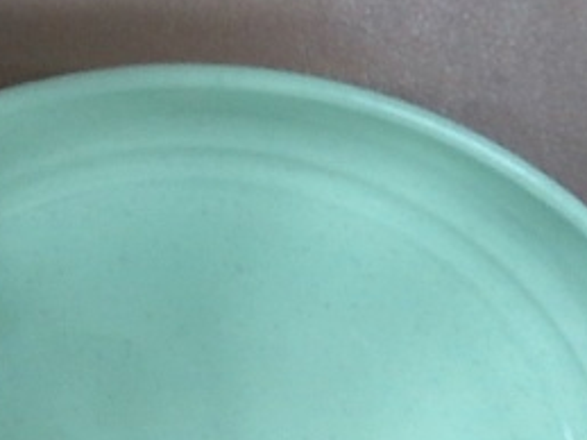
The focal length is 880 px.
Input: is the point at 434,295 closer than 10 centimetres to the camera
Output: Nope
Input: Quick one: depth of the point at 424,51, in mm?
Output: ~160 millimetres
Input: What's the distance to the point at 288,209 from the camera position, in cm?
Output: ~16 centimetres
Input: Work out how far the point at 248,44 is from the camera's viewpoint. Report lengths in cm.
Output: ~16 centimetres
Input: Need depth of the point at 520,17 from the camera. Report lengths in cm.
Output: ~16 centimetres
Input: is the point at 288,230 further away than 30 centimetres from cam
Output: Nope
